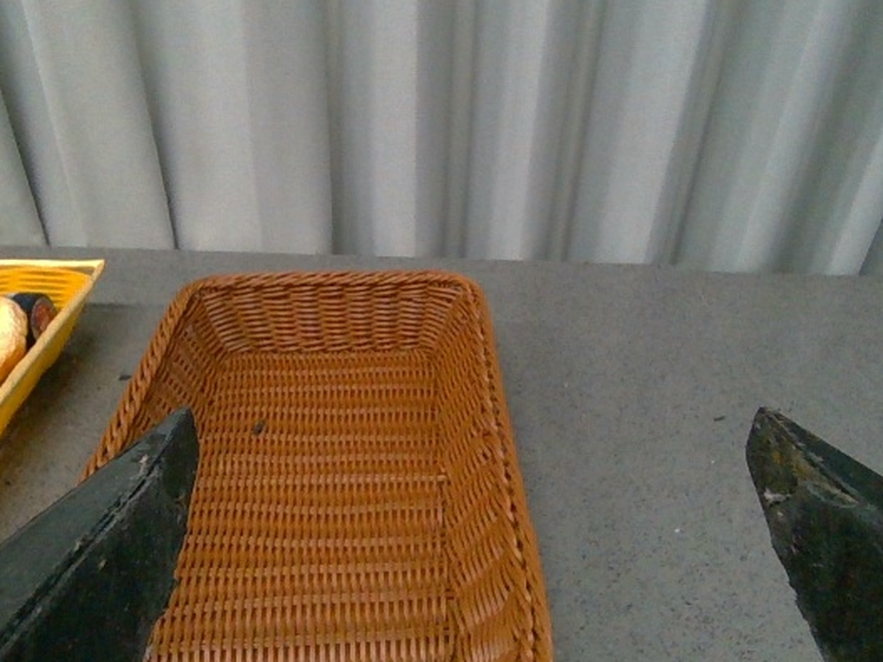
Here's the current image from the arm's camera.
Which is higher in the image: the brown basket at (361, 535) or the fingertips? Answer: The fingertips.
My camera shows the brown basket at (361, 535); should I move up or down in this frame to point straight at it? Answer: Down.
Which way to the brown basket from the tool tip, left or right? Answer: Left.
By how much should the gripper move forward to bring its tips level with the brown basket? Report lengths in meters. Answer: 0.190 meters.
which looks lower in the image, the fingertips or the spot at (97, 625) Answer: The spot at (97, 625).
